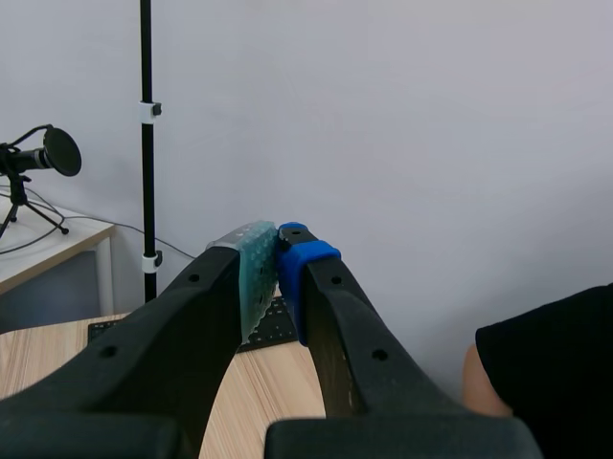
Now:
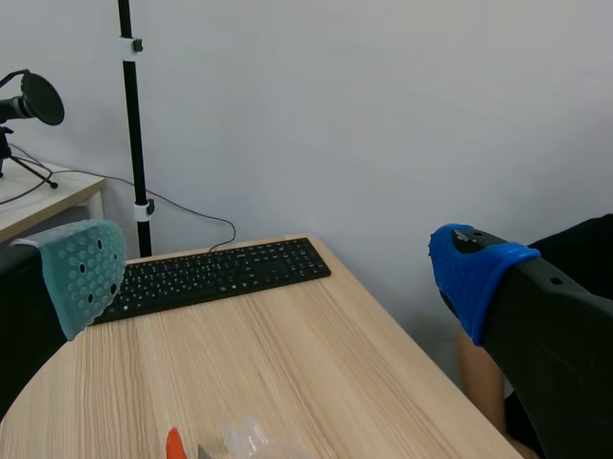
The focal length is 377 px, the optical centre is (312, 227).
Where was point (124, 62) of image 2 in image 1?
[143, 124]
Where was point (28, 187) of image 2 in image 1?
[40, 233]
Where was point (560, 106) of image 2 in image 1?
[560, 174]
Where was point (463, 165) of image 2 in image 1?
[466, 226]
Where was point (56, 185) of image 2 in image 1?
[67, 231]
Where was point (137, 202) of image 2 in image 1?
[146, 254]
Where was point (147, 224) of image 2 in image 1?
[153, 275]
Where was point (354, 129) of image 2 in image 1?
[360, 188]
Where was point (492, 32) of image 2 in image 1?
[493, 103]
